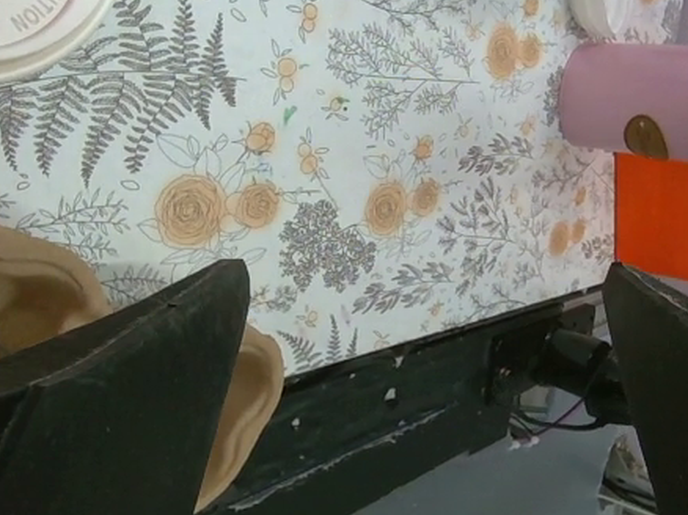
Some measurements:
Should the gripper move to the right or to the left in order to line up with the cup? right
Advancing 20 centimeters: do the gripper fingertips pass the cup? no
